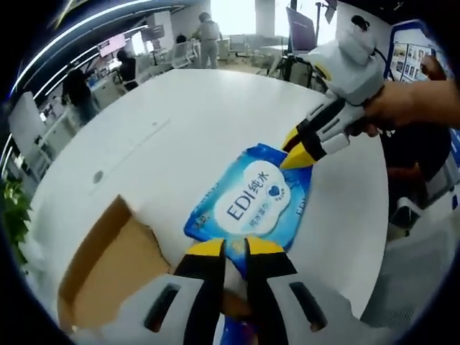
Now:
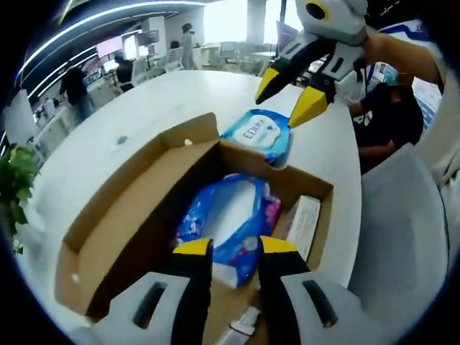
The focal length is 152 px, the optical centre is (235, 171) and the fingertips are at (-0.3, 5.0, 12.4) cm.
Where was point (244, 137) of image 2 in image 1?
[228, 217]
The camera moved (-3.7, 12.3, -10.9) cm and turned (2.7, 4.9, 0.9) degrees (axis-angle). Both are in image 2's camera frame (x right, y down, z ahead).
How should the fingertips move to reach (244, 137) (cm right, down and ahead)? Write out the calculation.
Match in image 1: (228, 217)
Lens distortion: small
Without the rotation = (228, 217) rotated by (-2.7, -4.9, -0.9) degrees = (215, 226)
Shift in y = 226 − 137 = 89 px
Pixels from centre = 226 − 171 = 55 px
Depth = (focal length × move down − pixels from centre × move ahead) / shift = (152 × 12.3 − 55 × (-10.9)) / 89 = (1869.6 − (-599.5)) / 89 = 2469.1 / 89 = 27.7 cm
Right of the camera = (x − centre x) × depth / focal length = (244 − 235) × 27.7 / 152 = 1.6 cm
Down from the camera = (y − centre y) × depth / focal length = (137 − 171) × 27.7 / 152 = -6.2 cm
From the fingertips = (right, down, depth) − fingertips = (1.6, -6.2, 27.7) − (-0.3, 5.0, 12.4) = (1.9, -11.2, 15.3) cm
If I closed now, would that point be between the fingertips? no
